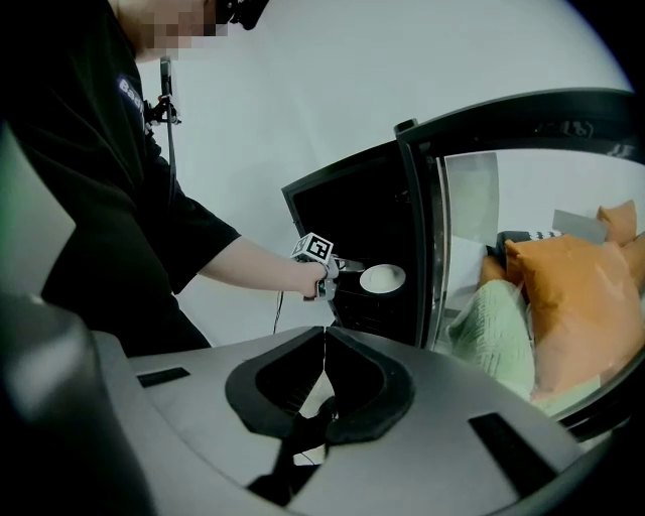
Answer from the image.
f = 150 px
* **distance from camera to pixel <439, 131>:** 10.6 centimeters.
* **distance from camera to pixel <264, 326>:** 73.4 centimeters.
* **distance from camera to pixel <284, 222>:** 78.5 centimeters.
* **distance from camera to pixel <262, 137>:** 64.6 centimeters.
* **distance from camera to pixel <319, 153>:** 77.8 centimeters.
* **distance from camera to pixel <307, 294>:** 35.1 centimeters.
